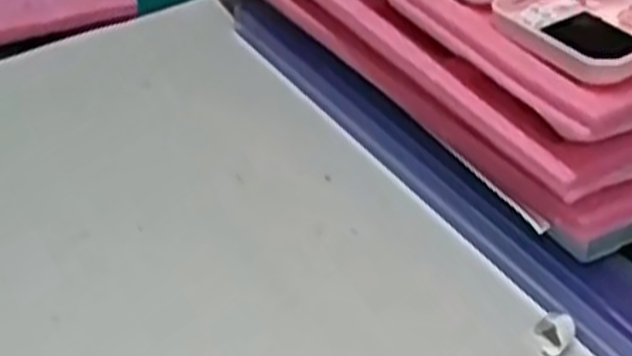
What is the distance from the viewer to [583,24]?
1.636 ft

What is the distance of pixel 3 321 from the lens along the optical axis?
491 millimetres

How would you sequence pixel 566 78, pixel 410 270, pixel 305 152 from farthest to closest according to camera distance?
1. pixel 305 152
2. pixel 410 270
3. pixel 566 78

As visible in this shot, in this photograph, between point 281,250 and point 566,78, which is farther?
point 281,250

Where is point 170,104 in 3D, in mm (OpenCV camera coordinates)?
(-84, -43, 607)

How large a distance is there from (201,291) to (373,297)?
0.088 meters

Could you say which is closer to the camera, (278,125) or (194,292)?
(194,292)

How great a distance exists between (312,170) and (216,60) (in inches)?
4.01

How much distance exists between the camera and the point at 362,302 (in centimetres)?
50.2

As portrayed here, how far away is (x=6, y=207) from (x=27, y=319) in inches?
2.71

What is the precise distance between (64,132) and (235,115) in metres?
0.098

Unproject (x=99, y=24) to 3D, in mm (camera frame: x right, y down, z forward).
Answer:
(-148, -105, 717)

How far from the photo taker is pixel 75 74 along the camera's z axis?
64.6cm

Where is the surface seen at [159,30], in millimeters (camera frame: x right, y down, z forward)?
(-101, -95, 676)

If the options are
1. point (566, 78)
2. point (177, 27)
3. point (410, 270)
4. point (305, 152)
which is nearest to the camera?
point (566, 78)

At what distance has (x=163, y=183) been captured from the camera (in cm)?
57.7

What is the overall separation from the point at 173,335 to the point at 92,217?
90 millimetres

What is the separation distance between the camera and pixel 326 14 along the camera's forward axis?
0.610 meters

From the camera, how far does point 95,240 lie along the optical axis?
542mm

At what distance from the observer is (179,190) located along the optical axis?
1.889 ft

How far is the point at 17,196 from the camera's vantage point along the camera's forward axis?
54.2cm

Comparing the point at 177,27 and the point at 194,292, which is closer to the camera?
the point at 194,292

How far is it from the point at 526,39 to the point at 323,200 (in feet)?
0.477
